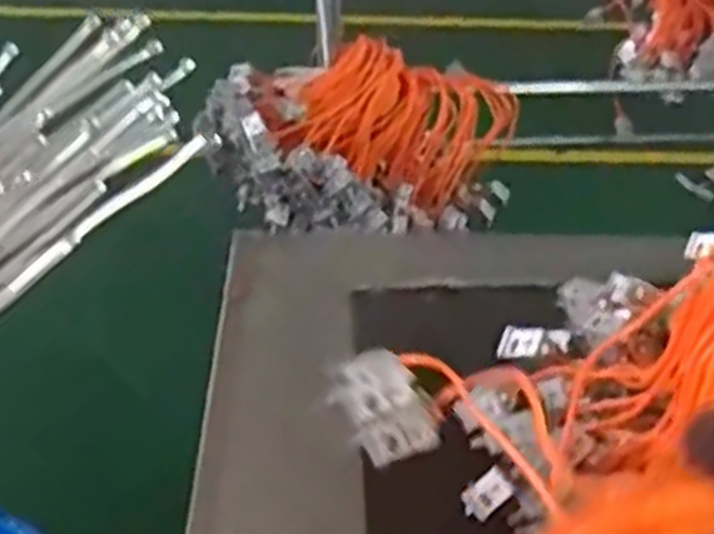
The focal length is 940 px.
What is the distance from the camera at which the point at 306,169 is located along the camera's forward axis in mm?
1451

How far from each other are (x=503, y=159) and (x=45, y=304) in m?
1.031

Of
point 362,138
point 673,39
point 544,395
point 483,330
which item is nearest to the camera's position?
point 544,395

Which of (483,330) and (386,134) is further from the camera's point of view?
(386,134)

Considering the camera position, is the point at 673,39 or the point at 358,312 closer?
the point at 358,312

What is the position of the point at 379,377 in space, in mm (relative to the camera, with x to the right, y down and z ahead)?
(13, 62, 522)

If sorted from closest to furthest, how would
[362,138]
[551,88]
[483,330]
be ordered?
[483,330], [362,138], [551,88]

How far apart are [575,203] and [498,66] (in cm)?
41.0

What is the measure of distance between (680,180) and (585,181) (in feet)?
0.868

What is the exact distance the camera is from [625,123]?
2.113m

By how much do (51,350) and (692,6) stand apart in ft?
4.914

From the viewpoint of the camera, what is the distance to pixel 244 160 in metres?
1.469

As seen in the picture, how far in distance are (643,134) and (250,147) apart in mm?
1073

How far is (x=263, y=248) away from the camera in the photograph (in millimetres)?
960

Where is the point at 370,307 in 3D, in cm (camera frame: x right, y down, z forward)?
(1.4, 4.1, 94.0)

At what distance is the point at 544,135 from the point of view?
208.3 centimetres

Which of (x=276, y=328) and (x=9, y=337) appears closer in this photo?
(x=276, y=328)

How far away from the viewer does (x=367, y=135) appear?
1533mm

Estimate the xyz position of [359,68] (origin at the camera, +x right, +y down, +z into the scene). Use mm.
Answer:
(6, -313, 1519)

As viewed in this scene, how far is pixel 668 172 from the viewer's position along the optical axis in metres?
2.265

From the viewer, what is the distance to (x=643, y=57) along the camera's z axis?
1.974 meters

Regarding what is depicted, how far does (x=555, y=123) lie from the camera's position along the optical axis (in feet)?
6.832

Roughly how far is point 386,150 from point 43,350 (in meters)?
0.758
